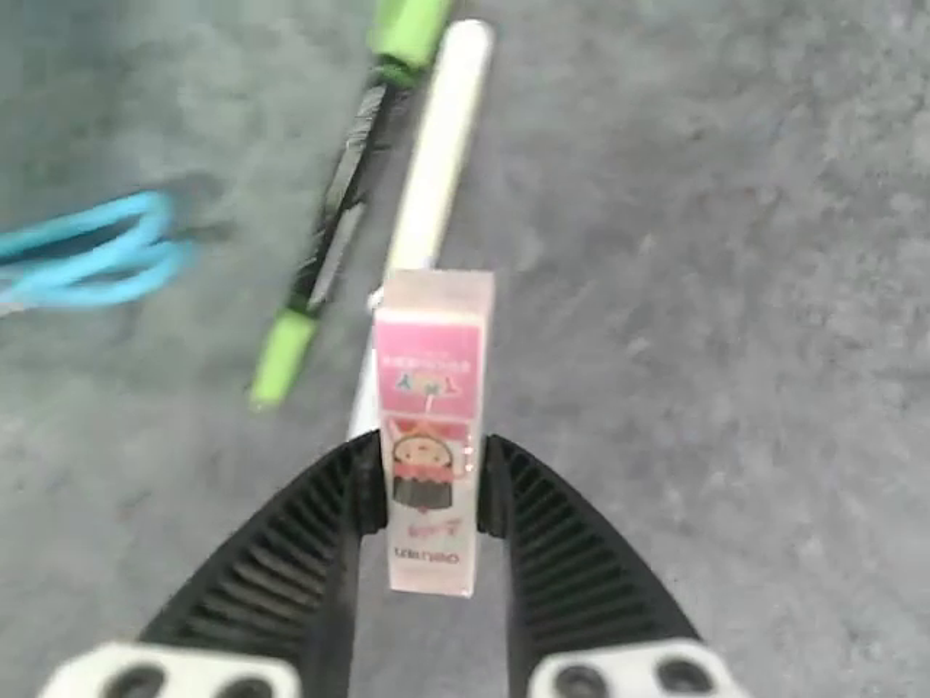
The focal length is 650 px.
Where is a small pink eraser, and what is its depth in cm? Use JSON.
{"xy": [433, 313], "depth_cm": 10.2}
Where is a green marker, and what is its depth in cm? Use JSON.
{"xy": [404, 37], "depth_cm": 18.0}
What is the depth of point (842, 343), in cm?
22.0
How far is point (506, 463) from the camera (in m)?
0.12
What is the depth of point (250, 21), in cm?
18.2
